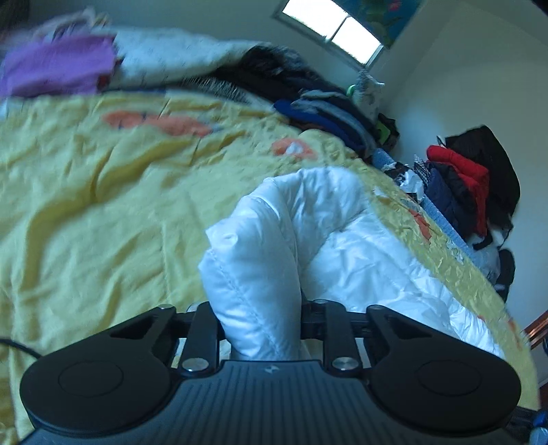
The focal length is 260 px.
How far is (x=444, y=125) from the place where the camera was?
1852 millimetres

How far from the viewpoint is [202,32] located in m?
1.329

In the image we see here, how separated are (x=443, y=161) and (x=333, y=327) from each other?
1855mm

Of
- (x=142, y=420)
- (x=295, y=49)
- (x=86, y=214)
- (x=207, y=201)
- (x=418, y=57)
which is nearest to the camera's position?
(x=142, y=420)

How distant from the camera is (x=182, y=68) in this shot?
53.7cm

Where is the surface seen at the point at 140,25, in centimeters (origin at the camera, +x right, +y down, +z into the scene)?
(-83.3, -128.9, 108.6)

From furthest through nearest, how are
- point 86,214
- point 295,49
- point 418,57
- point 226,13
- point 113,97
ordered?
point 418,57
point 295,49
point 226,13
point 113,97
point 86,214

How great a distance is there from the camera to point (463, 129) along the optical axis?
1692 mm

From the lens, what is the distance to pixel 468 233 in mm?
1311

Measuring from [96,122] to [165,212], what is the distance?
0.203m

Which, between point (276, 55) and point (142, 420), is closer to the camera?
point (142, 420)

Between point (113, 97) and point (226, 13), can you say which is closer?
point (113, 97)

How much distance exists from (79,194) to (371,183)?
569 millimetres

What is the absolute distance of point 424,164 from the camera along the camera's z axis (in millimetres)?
1459

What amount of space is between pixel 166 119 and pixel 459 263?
0.762m

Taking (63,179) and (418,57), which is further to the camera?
(418,57)

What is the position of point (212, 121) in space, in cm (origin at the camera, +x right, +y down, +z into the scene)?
(-11.0, -19.9, 44.4)

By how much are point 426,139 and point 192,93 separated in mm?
2281

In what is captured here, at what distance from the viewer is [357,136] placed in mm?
614

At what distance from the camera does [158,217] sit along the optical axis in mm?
208

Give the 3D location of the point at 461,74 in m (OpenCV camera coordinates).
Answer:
(1.873, -1.499, 1.643)

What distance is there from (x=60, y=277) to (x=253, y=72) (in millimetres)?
820

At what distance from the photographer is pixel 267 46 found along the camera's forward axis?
721 mm
